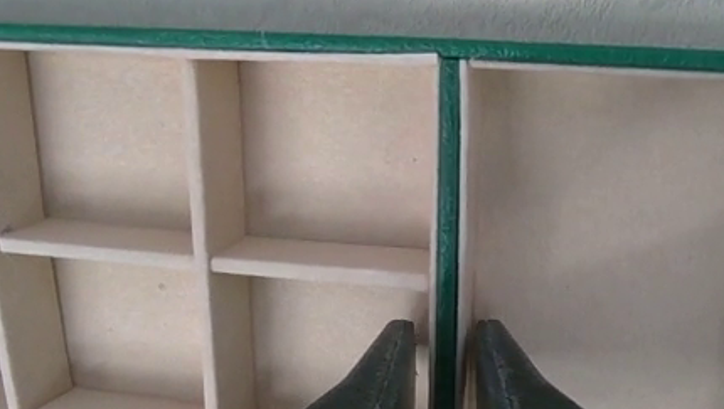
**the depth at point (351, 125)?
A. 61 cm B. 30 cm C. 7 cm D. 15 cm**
D

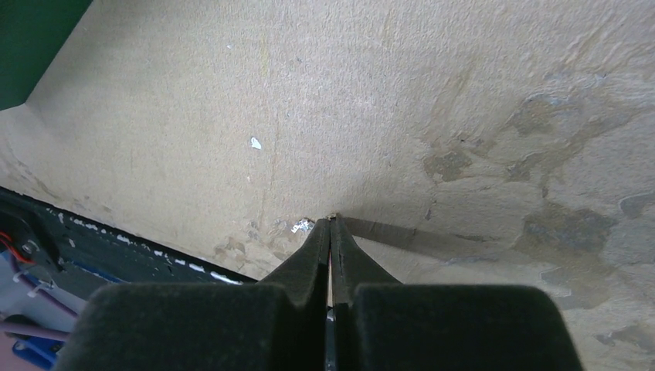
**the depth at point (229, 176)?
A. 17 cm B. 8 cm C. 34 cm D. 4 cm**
A

